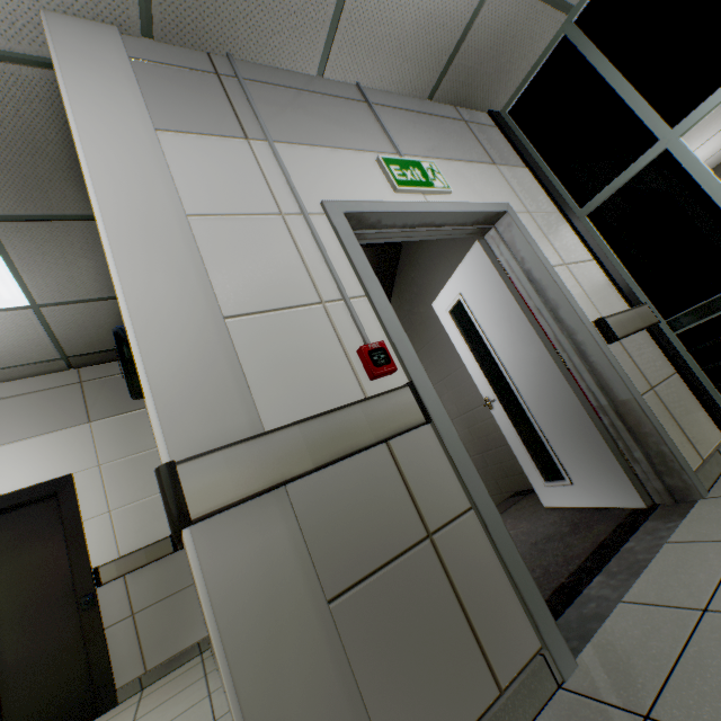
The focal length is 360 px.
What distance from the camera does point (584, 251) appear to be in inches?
111

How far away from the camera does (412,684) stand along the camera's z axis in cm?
106

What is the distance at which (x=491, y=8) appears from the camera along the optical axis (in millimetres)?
2451

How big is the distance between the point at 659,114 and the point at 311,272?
2752 millimetres

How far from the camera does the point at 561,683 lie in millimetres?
1224

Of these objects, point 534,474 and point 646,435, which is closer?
point 646,435

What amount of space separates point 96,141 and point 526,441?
3.31m

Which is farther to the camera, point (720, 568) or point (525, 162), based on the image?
point (525, 162)

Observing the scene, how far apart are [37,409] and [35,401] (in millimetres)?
95

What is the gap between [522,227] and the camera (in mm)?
2543

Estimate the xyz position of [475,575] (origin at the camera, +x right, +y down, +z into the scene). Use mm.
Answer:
(414, 769, 1291)

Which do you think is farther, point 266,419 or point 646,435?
point 646,435

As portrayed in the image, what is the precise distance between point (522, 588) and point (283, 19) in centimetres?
301

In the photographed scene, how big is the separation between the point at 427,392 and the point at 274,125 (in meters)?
1.66

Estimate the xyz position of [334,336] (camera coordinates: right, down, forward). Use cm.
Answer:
(-11, -10, 150)

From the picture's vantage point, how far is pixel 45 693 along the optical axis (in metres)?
3.10

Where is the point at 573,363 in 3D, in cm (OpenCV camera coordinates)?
(141, 2, 238)

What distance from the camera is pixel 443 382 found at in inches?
182

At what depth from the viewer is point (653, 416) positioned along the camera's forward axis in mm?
2156

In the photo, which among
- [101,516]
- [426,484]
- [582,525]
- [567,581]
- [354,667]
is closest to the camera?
[354,667]

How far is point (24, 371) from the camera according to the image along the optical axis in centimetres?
381

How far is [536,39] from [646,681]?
3918mm

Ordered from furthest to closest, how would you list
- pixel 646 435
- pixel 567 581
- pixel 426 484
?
pixel 646 435 > pixel 567 581 > pixel 426 484
